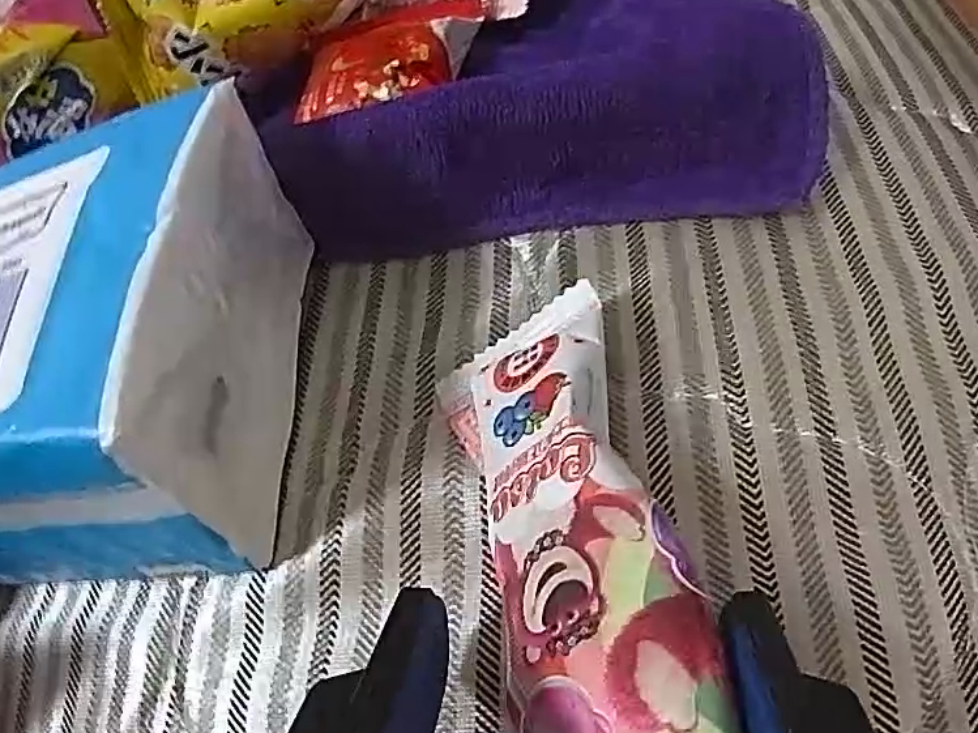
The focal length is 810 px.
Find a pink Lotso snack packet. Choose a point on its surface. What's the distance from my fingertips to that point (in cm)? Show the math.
Where the fingertips would meet: at (588, 628), depth ≈ 12.9 cm
Pink Lotso snack packet: at (603, 626), depth ≈ 10.4 cm
Ahead = object depth - fingertip depth = 10.4 - 12.9 = -2.5 cm
Right of the fingertips ≈ 0.2 cm
Down from the fingertips ≈ -0.7 cm
Straight-line distance = sqrt(ahead^2 + right^2 + down^2) = sqrt((-2.5)^2 + 0.2^2 + (-0.7)^2) = 2.6 cm
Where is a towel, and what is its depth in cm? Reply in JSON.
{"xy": [596, 92], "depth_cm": 16.1}
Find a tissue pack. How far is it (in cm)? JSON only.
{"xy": [45, 367], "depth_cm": 11.1}
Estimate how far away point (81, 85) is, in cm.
21.4
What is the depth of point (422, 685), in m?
0.100
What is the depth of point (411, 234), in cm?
18.6
